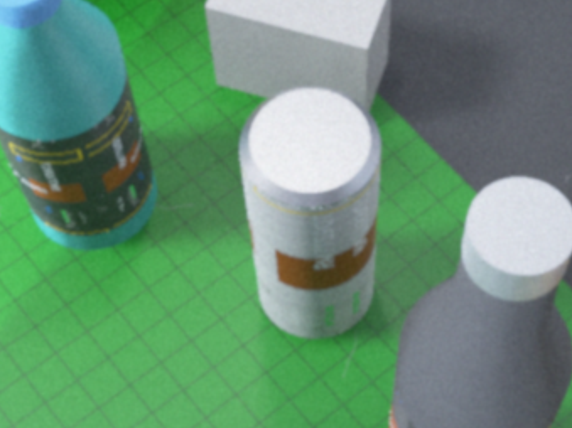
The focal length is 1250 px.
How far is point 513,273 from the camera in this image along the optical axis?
33.1 cm

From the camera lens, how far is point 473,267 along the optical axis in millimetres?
344

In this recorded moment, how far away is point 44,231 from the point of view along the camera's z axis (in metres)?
0.60

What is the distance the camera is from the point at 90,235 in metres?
0.59

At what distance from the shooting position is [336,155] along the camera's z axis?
1.521 feet

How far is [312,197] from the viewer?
0.46 metres
